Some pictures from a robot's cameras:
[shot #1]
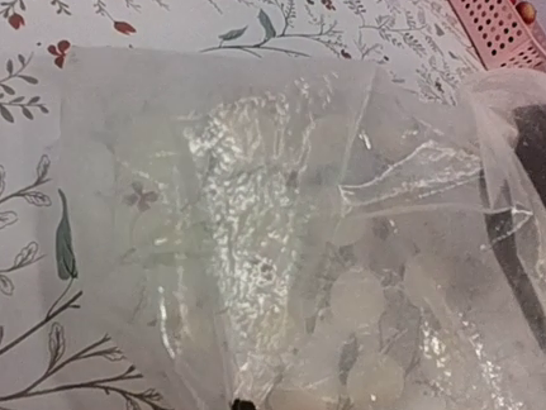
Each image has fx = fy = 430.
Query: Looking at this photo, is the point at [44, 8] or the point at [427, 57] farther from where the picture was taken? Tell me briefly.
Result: The point at [427, 57] is deeper.
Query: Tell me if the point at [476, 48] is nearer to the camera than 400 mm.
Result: nope
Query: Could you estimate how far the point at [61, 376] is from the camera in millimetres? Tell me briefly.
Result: Approximately 128 mm.
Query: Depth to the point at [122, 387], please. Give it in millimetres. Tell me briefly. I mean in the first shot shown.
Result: Looks like 139 mm.
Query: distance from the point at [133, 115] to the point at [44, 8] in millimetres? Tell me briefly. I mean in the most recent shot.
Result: Around 79 mm.
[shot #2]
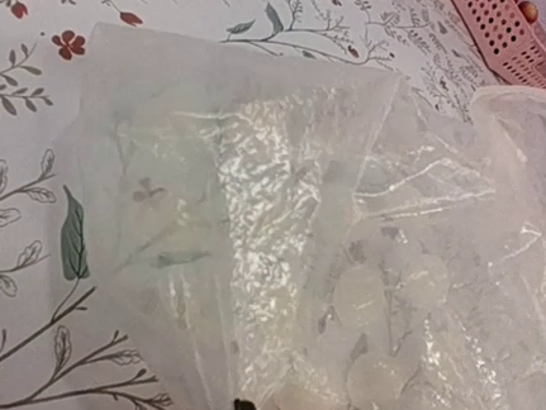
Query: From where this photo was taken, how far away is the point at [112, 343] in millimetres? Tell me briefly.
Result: That's 136 mm.
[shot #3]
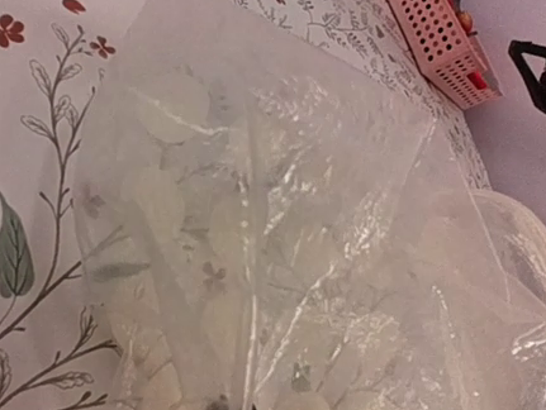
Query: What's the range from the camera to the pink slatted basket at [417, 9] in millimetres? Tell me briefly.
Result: It's roughly 564 mm from the lens.
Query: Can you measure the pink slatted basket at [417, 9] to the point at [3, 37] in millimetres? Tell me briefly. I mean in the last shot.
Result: Around 575 mm, point to point.
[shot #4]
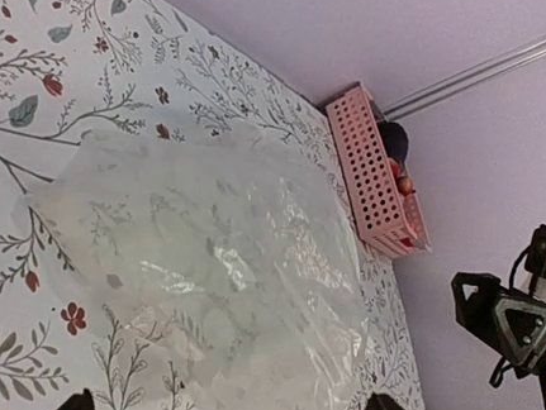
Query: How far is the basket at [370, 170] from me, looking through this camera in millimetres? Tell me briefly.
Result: Roughly 706 mm from the viewpoint.
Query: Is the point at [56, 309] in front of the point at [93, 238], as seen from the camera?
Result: yep
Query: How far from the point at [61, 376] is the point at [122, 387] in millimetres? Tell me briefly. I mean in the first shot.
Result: 22 mm
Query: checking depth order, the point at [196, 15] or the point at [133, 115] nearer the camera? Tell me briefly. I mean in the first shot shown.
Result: The point at [133, 115], by the look of it.
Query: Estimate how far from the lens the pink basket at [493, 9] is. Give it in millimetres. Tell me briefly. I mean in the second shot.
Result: 510 mm or so.
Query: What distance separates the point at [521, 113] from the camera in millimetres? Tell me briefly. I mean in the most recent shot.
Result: Depth: 785 mm.
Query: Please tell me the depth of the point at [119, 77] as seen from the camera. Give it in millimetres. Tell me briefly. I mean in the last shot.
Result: Its depth is about 311 mm.
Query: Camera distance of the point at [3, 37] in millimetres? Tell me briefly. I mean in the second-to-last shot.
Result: That's 138 mm.
